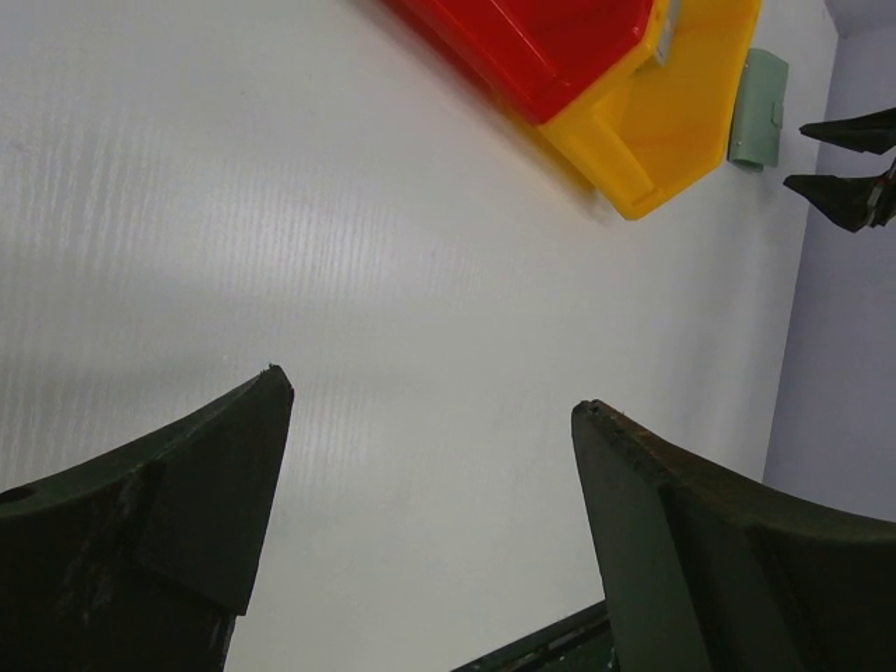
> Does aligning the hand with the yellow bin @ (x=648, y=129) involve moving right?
Yes
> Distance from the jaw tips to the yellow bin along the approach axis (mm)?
279mm
